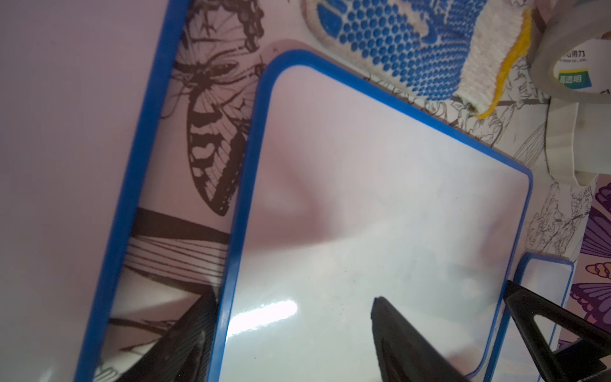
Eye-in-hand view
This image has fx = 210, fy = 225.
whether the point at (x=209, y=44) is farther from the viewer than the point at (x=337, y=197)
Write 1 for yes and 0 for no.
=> 0
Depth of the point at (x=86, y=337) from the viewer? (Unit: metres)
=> 0.074 metres
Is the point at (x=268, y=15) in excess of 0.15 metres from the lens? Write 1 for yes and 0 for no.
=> 0
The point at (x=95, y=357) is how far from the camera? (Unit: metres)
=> 0.076 metres
